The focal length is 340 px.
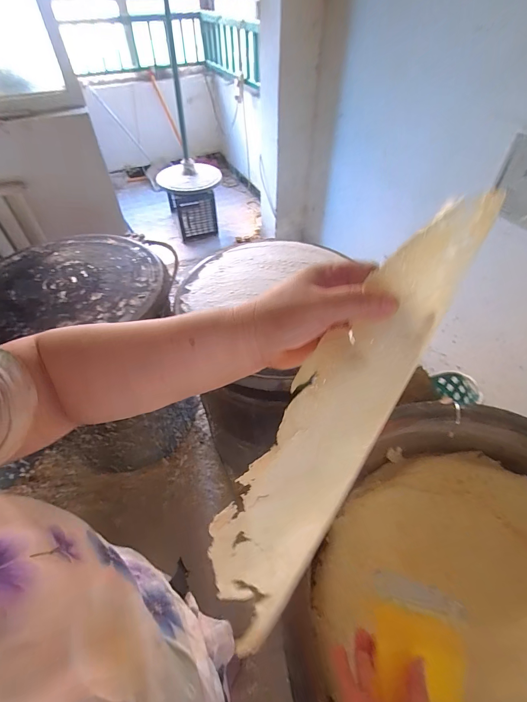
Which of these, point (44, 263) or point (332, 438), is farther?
point (44, 263)

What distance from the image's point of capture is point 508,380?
1196 mm

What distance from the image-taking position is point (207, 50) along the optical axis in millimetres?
1823

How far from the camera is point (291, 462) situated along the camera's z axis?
0.229 meters

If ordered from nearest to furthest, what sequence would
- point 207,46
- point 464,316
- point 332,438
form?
point 332,438
point 464,316
point 207,46

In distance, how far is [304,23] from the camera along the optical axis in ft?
3.769

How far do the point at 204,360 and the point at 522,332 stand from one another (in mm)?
1240

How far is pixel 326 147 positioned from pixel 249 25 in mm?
535

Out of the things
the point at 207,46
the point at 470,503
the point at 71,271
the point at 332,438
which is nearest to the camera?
the point at 332,438

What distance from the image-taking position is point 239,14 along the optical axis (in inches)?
52.23

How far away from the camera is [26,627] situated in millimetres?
183

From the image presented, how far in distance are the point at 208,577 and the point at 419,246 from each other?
4.108 feet

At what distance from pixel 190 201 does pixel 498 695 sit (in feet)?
7.854

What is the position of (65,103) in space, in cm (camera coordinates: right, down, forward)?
(-82.1, -102.7, 139.0)

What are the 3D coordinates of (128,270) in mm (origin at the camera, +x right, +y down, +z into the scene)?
(-421, -251, 1048)

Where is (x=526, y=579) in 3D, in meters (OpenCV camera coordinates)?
(0.482, 0.420, 0.614)

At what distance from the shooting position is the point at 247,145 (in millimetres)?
2071

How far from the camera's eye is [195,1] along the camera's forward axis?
59.97 inches

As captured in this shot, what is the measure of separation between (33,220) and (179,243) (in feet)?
2.874

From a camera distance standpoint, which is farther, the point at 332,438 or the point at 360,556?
the point at 360,556

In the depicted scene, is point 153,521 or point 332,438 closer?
point 332,438

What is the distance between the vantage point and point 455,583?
62.0 cm

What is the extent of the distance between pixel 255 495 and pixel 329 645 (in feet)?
1.511
